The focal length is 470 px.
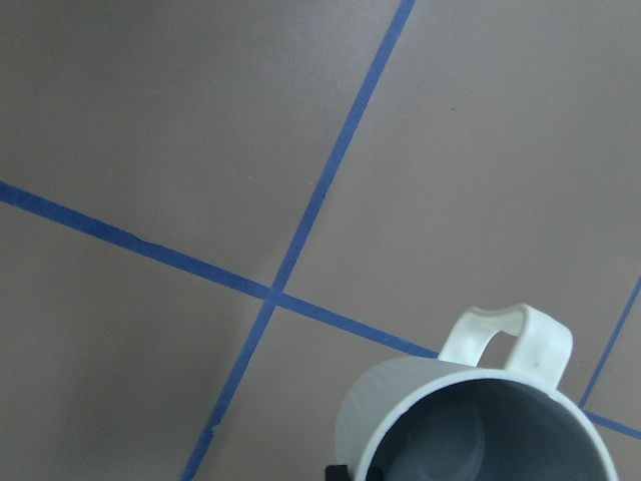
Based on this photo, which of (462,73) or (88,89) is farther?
(462,73)

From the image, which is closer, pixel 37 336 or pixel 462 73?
pixel 37 336

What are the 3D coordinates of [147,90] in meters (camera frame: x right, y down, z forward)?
(-0.100, -0.088, 0.270)

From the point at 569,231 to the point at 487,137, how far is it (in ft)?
0.46

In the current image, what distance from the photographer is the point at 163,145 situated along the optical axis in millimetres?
280

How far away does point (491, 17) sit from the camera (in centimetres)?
35.7

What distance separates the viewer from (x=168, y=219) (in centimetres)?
29.0

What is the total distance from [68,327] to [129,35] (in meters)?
0.17

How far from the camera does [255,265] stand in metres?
0.32

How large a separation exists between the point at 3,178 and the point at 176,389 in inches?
6.50

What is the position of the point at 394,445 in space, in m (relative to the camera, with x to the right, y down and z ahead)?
(0.033, 0.092, 0.212)

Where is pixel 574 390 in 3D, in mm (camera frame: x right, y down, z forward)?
(272, 158, 498)

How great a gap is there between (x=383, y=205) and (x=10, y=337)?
0.25 meters

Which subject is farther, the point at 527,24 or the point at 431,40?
the point at 527,24

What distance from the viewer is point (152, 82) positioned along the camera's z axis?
0.27 metres

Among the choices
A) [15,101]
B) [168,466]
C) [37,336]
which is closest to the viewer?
[15,101]

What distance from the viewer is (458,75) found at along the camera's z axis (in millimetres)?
356

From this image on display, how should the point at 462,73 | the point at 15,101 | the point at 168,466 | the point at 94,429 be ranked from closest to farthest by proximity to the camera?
1. the point at 15,101
2. the point at 94,429
3. the point at 168,466
4. the point at 462,73

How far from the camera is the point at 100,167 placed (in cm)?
26.8

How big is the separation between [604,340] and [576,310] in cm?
6.7

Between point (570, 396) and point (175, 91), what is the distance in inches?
19.22

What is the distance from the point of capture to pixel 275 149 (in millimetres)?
308

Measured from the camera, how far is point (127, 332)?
0.29 meters
